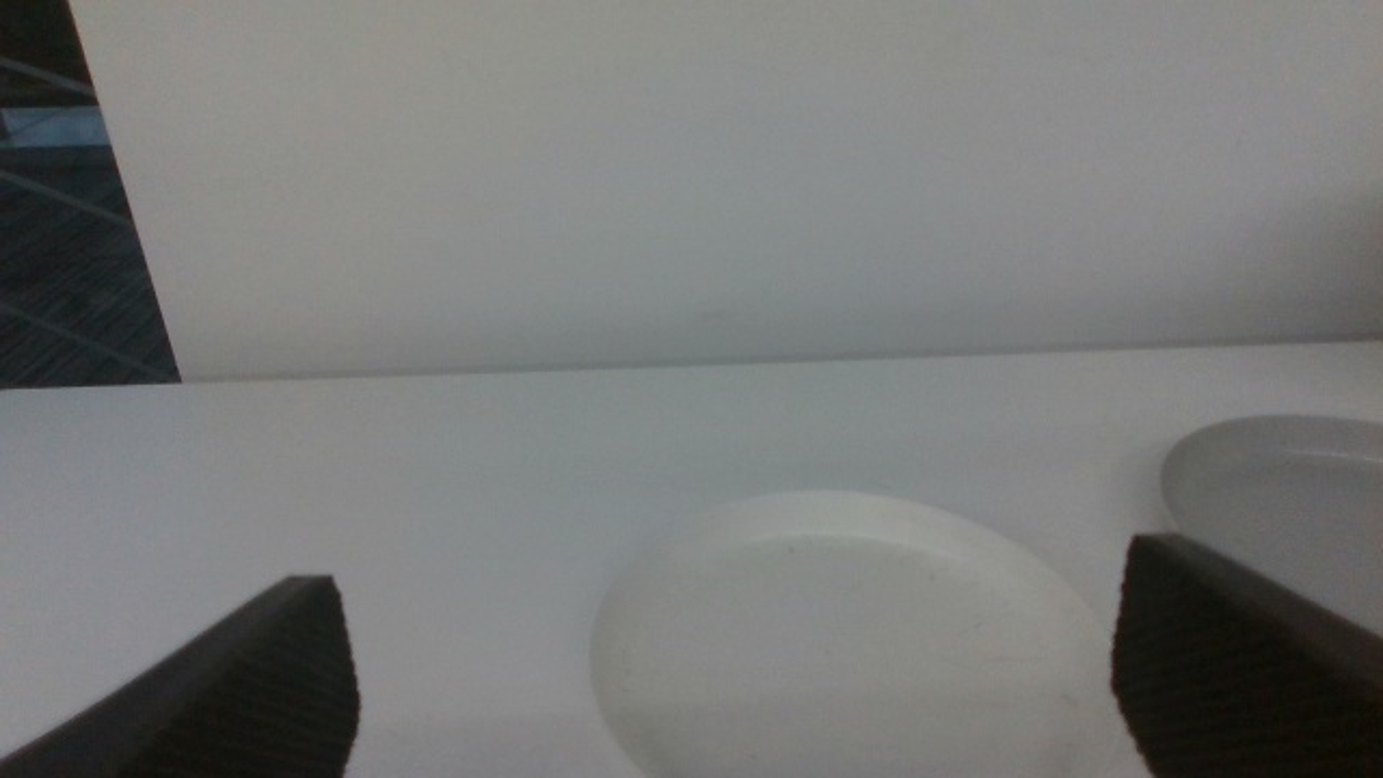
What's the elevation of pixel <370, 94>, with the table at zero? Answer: It's 14.9 cm up.
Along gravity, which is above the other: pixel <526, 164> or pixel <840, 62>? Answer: Pixel <840, 62> is higher.
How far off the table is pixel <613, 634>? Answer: It's 0.0 cm up.
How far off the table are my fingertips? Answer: I'd estimate 17.7 cm.
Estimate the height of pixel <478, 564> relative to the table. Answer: Its height is 0.0 cm.
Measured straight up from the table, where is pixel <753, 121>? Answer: It's 12.9 cm up.
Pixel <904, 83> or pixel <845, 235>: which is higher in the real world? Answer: It's pixel <904, 83>.
